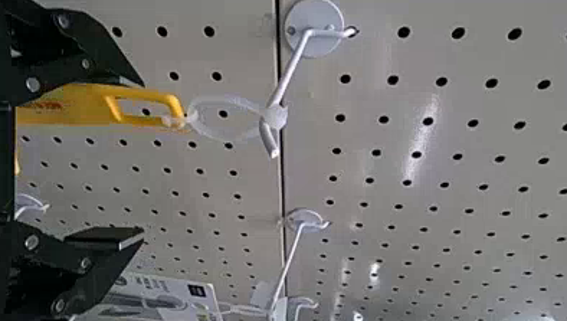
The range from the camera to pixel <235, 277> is 38 cm.
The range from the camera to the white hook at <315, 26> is 17 cm.
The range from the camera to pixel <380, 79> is 19 cm.
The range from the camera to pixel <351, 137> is 22 cm.
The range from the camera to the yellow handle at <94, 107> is 12 cm.
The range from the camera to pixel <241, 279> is 38 cm.
